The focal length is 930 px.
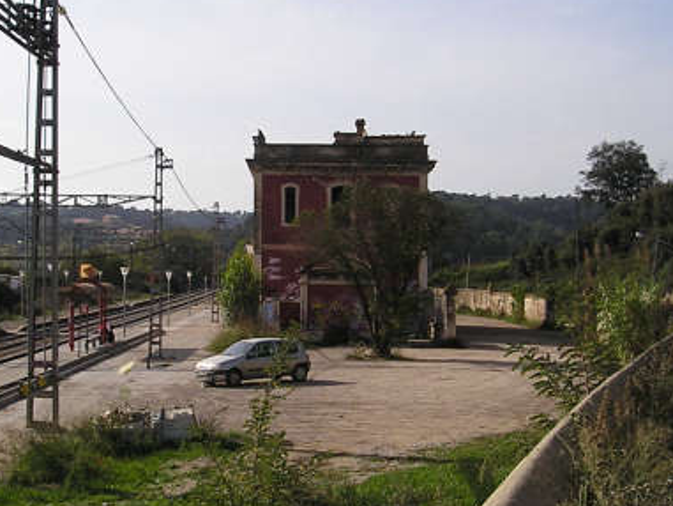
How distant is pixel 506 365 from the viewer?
1273 inches

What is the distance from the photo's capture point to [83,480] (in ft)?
37.3

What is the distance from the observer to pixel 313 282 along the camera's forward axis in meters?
46.1

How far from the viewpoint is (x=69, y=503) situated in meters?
10.3

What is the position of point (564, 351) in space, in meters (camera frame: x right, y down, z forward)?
(3.37, 1.46, 14.05)

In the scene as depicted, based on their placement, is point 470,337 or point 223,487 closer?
point 223,487

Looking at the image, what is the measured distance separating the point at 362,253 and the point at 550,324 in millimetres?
19370

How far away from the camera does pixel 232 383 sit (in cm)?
2697

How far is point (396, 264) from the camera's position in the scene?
37.1 metres

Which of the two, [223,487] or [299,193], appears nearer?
[223,487]

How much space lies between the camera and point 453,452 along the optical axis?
1337cm

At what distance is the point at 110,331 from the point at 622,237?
42.1 meters

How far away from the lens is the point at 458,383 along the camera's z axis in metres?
25.9

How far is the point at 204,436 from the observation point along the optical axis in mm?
14970

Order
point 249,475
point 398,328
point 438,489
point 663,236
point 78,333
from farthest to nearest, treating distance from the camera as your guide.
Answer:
point 663,236 → point 78,333 → point 398,328 → point 438,489 → point 249,475

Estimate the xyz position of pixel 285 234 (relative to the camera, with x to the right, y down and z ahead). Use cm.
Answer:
(-264, -94, 4712)

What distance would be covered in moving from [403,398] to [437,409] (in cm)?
232

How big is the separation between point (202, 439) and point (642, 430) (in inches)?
318

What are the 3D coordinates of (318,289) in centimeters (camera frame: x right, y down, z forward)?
(-91, 181, 4620)

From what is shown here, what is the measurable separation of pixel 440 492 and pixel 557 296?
8.41 m

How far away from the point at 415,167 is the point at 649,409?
3553 centimetres

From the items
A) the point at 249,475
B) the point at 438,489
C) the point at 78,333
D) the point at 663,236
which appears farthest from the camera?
the point at 663,236

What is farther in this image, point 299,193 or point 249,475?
point 299,193
